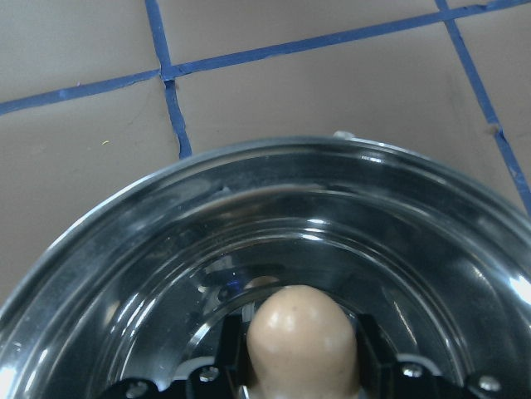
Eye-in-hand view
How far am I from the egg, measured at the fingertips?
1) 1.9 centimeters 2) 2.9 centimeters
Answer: 2
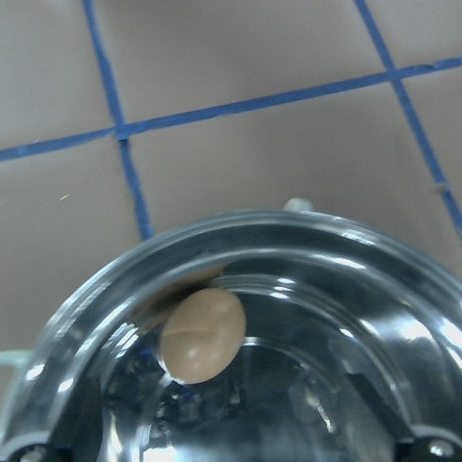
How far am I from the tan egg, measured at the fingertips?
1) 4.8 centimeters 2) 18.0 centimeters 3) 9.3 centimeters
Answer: 3
